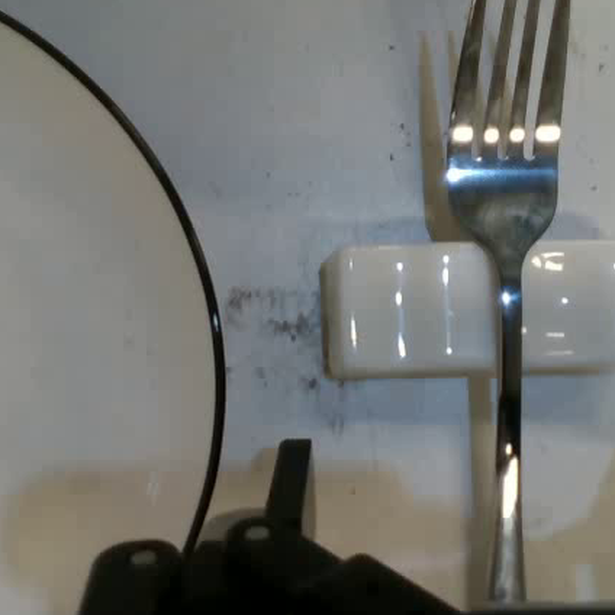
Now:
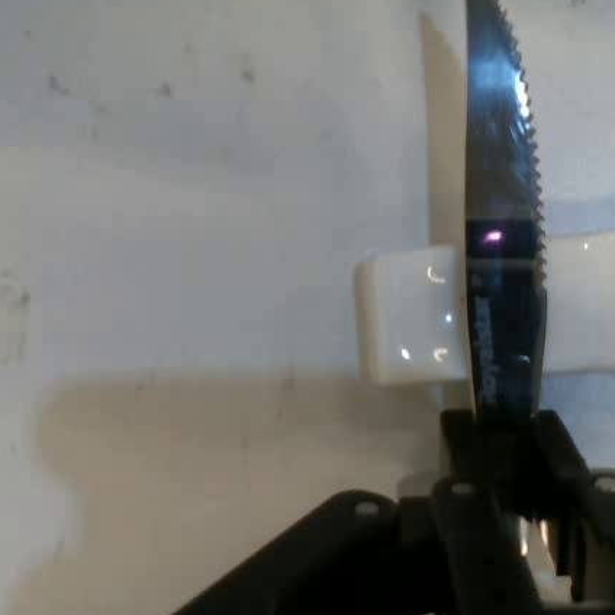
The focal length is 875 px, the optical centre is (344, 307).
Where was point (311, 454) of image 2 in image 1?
out of view
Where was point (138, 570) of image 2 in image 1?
out of view
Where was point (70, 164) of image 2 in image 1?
out of view
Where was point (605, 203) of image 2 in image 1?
out of view
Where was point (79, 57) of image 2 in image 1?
out of view
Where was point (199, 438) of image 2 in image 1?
out of view
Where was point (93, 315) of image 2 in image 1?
out of view
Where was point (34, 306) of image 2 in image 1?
out of view
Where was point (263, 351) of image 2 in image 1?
out of view
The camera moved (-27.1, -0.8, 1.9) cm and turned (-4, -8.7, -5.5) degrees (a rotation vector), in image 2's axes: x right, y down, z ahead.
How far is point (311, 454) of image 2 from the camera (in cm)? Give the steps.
In image 1: out of view, so can't triangulate
Estimated depth ≈ 21.6 cm
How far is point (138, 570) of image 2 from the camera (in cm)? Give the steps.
In image 1: out of view, so can't triangulate
Estimated depth ≈ 21.8 cm
